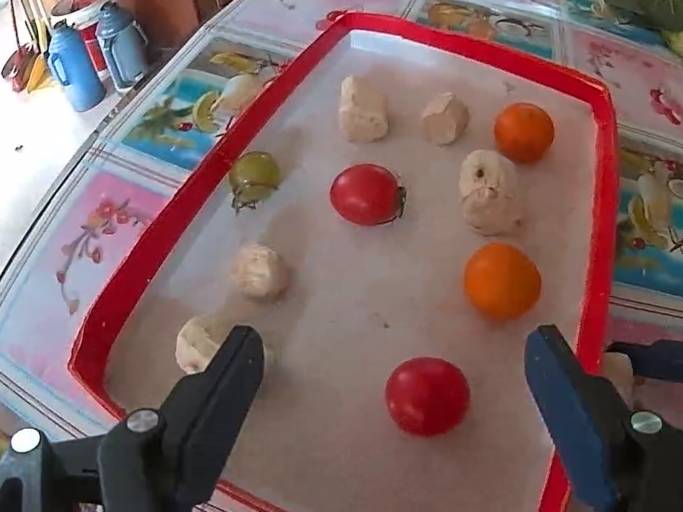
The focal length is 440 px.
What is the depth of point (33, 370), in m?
0.154
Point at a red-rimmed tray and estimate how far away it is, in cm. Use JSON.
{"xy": [468, 503], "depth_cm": 14.5}
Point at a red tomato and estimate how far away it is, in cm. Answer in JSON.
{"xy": [428, 393], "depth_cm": 14.8}
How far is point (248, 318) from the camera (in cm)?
18.6
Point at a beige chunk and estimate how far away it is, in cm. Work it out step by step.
Position in the image: (360, 104)
Edge pixels: (363, 80), (363, 142)
Apparent size = 142 - 80 = 62 px
Physical size ~ 3.6 cm
Distance = focal length * physical size / apparent size = 440 * 3.6 / 62 = 25.5 cm
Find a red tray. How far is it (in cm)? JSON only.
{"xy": [101, 328], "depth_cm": 15.8}
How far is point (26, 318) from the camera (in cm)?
16.7
